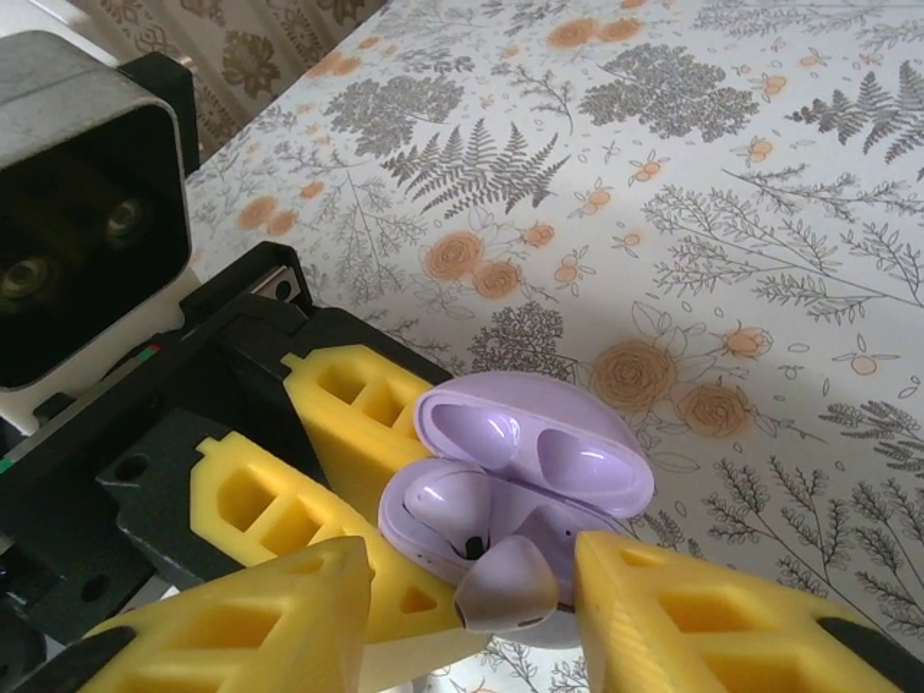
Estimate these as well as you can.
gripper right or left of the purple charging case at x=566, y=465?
left
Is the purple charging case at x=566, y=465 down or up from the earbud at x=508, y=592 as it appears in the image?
up
